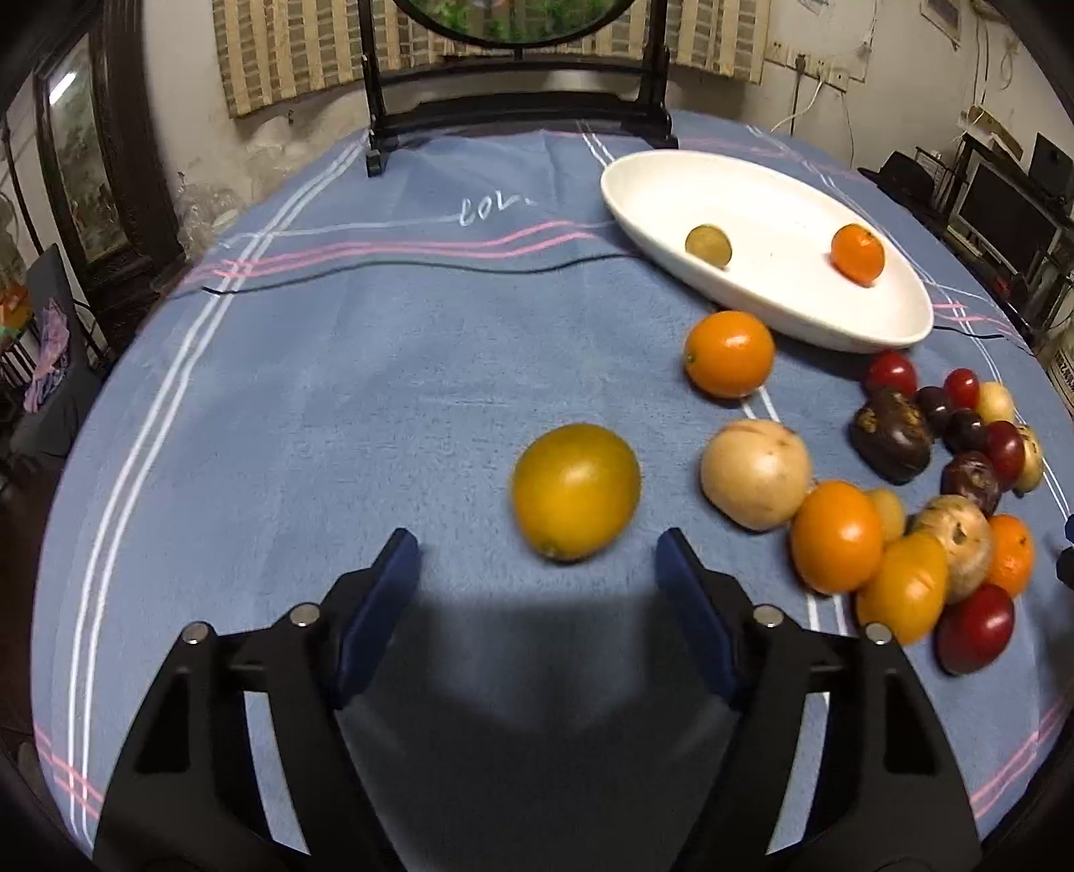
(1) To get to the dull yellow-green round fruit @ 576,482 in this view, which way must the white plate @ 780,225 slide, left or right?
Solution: Left
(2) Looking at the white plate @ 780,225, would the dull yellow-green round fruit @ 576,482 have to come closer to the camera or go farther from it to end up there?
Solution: Farther
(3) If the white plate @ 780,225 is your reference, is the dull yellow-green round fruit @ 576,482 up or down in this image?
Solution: Down
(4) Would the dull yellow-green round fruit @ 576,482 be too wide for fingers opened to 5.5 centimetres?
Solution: No
